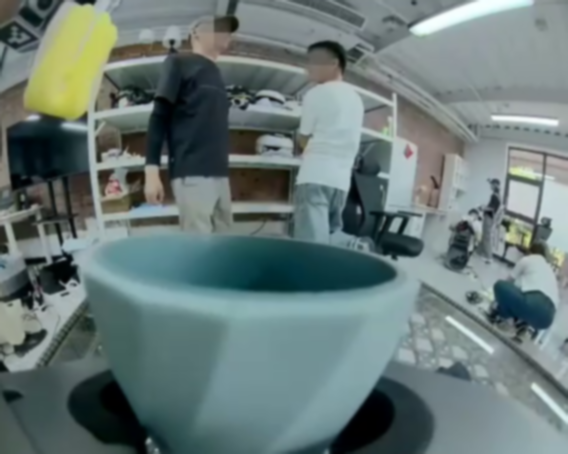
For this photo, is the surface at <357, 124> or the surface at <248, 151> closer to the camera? The surface at <357, 124>
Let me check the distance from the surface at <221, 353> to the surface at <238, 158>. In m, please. 1.58 meters
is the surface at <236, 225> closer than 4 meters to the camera Yes
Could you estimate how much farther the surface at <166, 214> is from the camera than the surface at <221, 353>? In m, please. 1.29 meters
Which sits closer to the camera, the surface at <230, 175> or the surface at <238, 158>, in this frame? The surface at <238, 158>
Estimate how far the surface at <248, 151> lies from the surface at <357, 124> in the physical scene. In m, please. 1.33 meters
